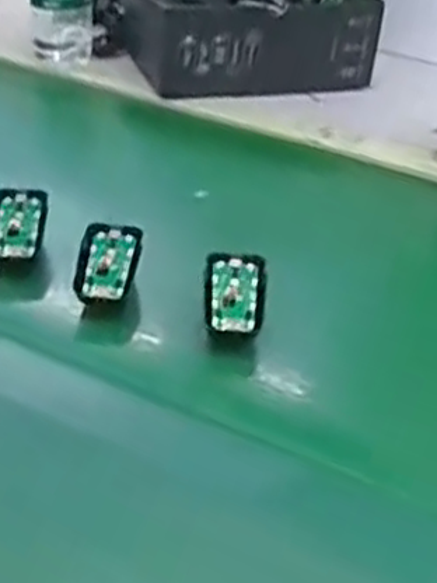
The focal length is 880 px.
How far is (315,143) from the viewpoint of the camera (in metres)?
0.895

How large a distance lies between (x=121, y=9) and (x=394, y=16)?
328mm

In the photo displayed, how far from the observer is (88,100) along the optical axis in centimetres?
103.3

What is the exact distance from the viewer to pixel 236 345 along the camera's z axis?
2.076 feet

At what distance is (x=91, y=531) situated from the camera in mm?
484

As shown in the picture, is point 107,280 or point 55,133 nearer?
point 107,280

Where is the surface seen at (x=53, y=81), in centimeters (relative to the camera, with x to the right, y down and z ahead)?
(-19.2, -24.0, 104.1)

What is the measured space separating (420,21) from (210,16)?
0.330m

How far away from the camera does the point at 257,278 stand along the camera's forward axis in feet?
2.103

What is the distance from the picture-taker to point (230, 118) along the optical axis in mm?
967

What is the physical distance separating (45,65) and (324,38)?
1.019ft

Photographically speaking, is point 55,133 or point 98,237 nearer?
point 98,237

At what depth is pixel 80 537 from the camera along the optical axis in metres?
0.479

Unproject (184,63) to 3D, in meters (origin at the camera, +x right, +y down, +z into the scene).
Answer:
(-0.037, -0.230, 0.930)

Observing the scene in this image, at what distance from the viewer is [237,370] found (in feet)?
2.047

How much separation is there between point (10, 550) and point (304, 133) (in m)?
0.569

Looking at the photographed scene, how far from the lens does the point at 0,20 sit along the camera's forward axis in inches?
48.78

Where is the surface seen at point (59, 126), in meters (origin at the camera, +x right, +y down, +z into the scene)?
(-0.184, -0.188, 1.033)

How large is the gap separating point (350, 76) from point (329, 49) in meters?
0.040

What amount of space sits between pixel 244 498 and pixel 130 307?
18.7 centimetres
